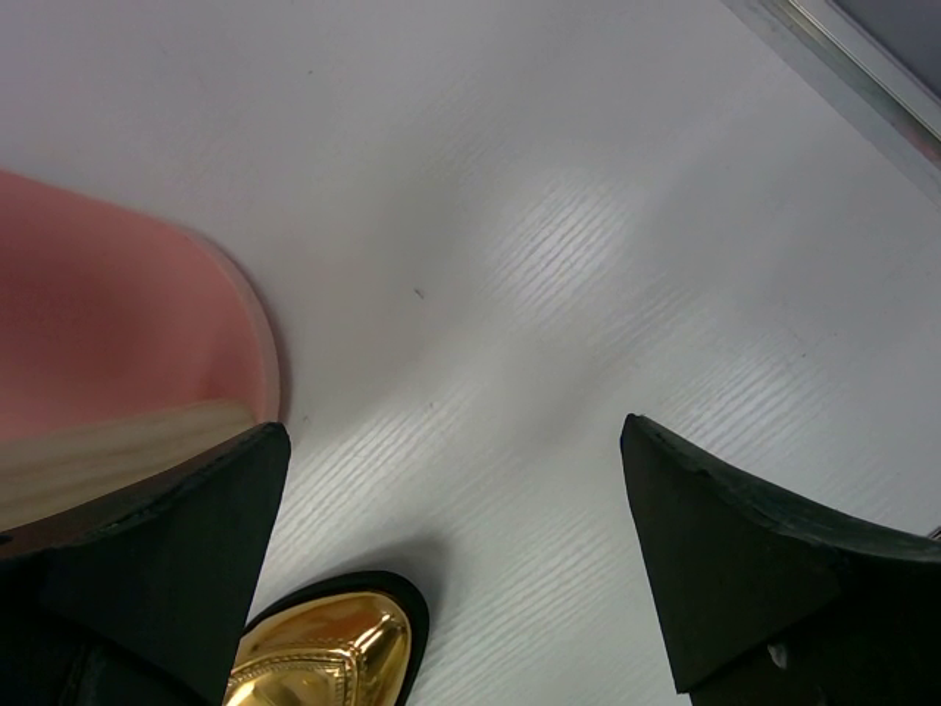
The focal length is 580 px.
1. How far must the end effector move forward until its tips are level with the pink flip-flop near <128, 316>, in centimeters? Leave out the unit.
13.1
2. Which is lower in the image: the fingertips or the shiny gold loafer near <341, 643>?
the shiny gold loafer near <341, 643>
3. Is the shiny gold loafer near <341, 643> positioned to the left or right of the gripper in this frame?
left
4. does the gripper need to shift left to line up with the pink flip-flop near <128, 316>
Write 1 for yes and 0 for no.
1
